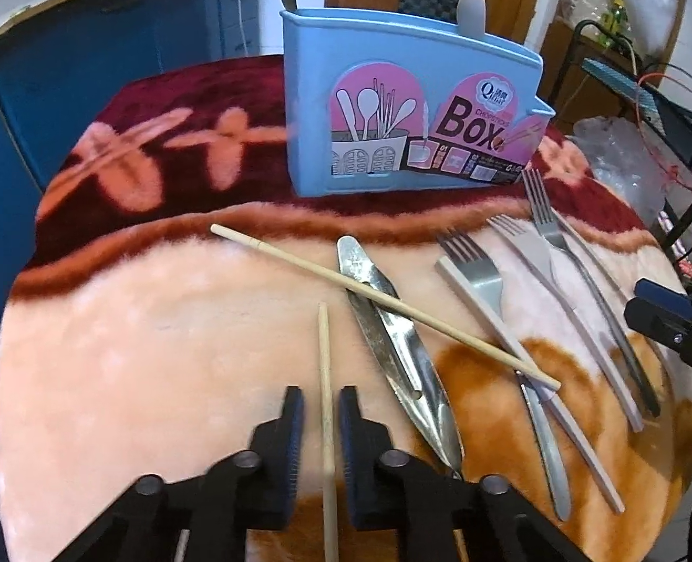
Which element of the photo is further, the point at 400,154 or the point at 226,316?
the point at 400,154

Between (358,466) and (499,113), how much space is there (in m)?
0.20

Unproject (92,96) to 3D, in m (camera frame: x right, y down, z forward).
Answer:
(-0.514, -0.409, 0.440)

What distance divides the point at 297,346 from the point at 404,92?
0.442ft

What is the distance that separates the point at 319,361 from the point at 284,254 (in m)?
0.05

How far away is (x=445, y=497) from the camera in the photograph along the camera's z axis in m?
0.06

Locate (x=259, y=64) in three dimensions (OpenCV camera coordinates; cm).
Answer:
(-10.0, -27.4, 33.0)

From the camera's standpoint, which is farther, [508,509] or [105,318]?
[105,318]

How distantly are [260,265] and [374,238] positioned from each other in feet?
0.20

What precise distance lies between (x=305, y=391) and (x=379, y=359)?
0.03m

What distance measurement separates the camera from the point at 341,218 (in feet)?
0.58

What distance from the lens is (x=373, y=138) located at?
0.17 metres

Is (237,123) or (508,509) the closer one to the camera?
(508,509)

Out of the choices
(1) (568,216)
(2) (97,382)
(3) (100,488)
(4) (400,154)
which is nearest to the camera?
(3) (100,488)

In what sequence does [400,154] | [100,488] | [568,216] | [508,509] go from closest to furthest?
[508,509], [100,488], [400,154], [568,216]

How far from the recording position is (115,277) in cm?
13.9

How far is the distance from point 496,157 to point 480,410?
0.554 ft

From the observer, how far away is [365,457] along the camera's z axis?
78 mm

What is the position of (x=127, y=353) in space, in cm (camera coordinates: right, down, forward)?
(-9.7, 3.0, 11.9)

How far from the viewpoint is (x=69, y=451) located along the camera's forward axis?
88 mm

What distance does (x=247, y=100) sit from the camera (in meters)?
0.26

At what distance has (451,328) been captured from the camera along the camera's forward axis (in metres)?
0.14

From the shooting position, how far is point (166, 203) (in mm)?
182
